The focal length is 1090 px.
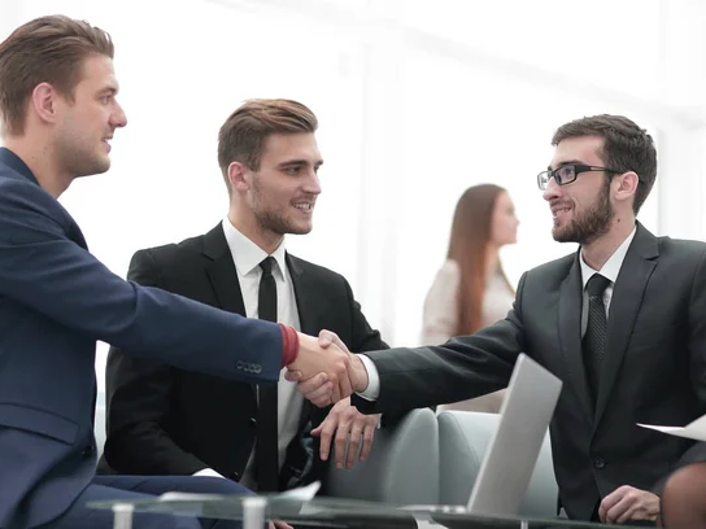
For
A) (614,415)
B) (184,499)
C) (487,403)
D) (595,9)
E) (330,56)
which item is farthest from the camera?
(595,9)

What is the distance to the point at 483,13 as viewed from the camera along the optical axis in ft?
19.7

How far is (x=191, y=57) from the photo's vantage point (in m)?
4.65

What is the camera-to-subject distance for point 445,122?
5818 mm

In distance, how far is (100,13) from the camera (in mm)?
4301

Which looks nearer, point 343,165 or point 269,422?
point 269,422

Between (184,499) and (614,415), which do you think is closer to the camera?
(184,499)

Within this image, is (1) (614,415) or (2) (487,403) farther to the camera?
(2) (487,403)

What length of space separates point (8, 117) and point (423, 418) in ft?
4.39

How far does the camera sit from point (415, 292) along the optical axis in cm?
558

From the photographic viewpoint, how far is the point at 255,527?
5.14 ft

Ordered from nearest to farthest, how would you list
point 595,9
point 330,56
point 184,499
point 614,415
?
1. point 184,499
2. point 614,415
3. point 330,56
4. point 595,9

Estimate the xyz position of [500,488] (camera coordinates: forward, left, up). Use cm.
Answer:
(185, -25, -38)

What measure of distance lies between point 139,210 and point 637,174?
6.85 ft

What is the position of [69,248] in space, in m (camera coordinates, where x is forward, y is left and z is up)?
(2.19, 0.57, 0.03)

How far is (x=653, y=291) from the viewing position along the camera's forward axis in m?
2.81

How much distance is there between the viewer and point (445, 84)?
19.1ft

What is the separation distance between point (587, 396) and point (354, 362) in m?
0.60

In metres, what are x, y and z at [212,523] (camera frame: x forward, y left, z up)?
(2.43, 0.31, -0.58)

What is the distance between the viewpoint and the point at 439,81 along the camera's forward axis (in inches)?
228

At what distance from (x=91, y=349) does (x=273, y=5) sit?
3.02 metres

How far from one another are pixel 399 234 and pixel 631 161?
90.8 inches

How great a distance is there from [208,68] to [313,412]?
2.19 meters
